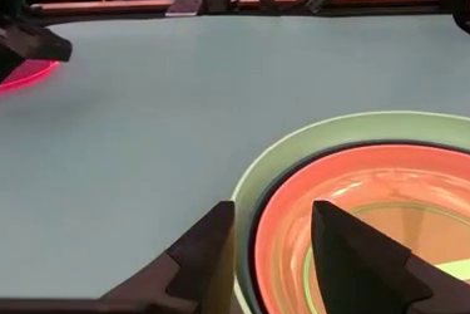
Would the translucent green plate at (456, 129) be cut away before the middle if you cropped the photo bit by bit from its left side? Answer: No.
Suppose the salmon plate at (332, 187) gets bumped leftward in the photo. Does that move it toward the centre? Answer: Yes.
